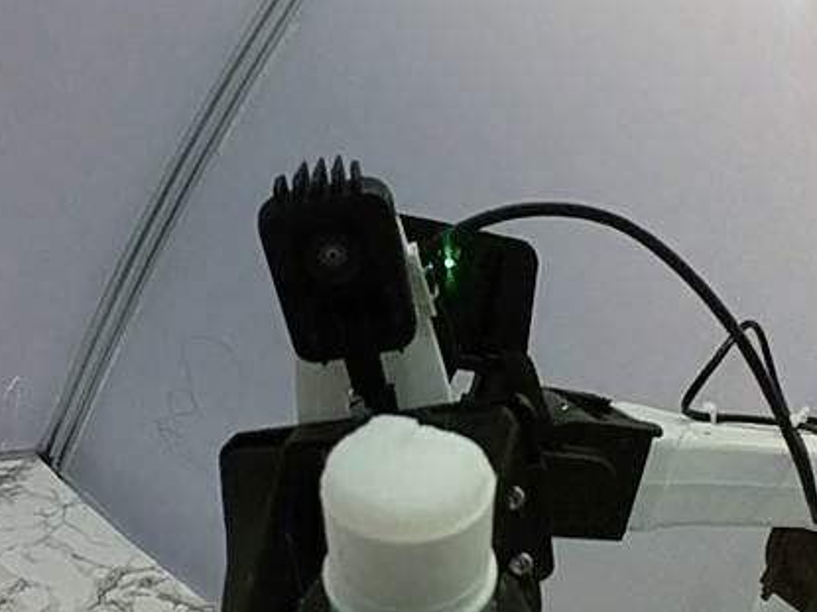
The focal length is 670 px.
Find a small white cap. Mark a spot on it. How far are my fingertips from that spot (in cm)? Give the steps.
Where the fingertips would meet: at (414, 608), depth ≈ 9.3 cm
Small white cap: at (406, 487), depth ≈ 6.1 cm
Ahead = object depth − fingertip depth = 6.1 − 9.3 = -3.2 cm
Right of the fingertips ≈ -0.1 cm
Down from the fingertips ≈ -3.2 cm
Distance = √(ahead² + right² + down²) = √((-3.2)² + (-0.1)² + (-3.2)²) = 4.5 cm
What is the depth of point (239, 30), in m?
0.769
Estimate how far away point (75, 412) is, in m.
0.768
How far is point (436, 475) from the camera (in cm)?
6.2
